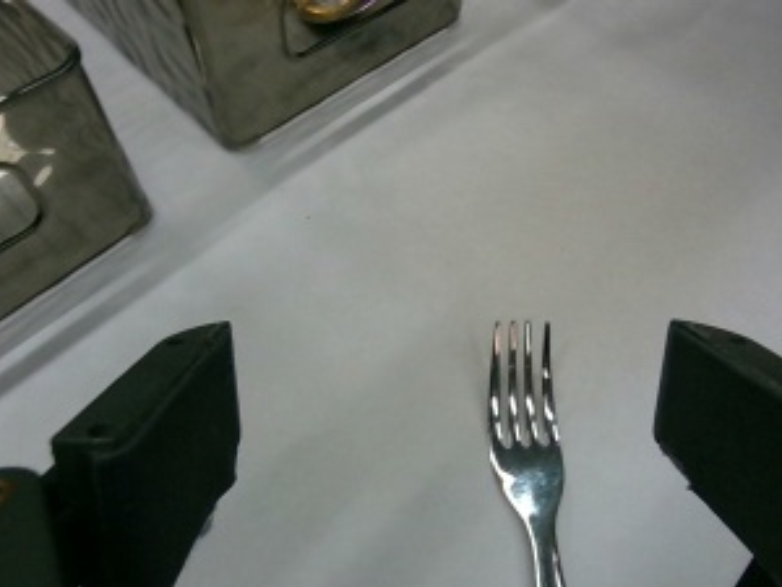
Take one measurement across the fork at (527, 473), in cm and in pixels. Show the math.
True size: about 2.3 cm
Endpoints: (498, 477), (565, 470)
Size in the image = sqrt((565 - 498)^2 + (477 - 470)^2) = 67 px
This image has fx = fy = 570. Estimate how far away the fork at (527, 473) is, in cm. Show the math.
Depth = focal length * true size / size in the image = 570 * 2.3 / 67 = 19.6 cm
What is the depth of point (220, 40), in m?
0.201
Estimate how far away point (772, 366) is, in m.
0.080
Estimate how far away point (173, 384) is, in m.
0.077
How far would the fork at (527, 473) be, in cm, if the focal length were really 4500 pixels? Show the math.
Depth = focal length * true size / size in the image = 4500 * 2.3 / 67 = 154.5 cm
